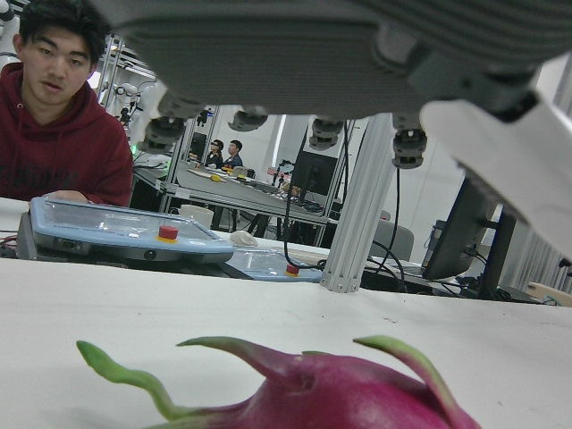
Please report the distance between the lens and point <109, 166>. Give it in mm.
=> That's 1258 millimeters.
Is it the case that point <244, 296> is closer to the camera than the seated person located at <58, 117>? Answer yes or no.
=> yes
What's the depth of point <434, 381> in this frame, in mm?
=> Roughly 163 millimeters.
Checking: how far is point <29, 49> from my camera right now, in mm?
=> 1009 millimeters.
Is point <129, 18> at a shallower depth than point <373, 232>? Answer yes or no.
=> yes
